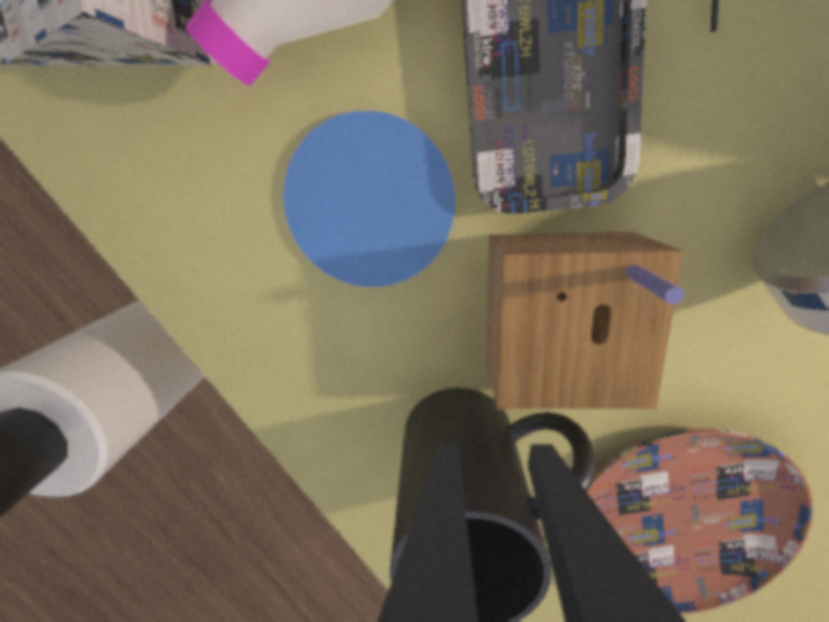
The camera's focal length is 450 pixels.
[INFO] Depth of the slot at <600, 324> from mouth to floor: 0.5 inches
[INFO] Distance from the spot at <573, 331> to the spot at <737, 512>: 8.0 inches
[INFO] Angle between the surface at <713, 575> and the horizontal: 19°
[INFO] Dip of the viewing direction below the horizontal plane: 71°
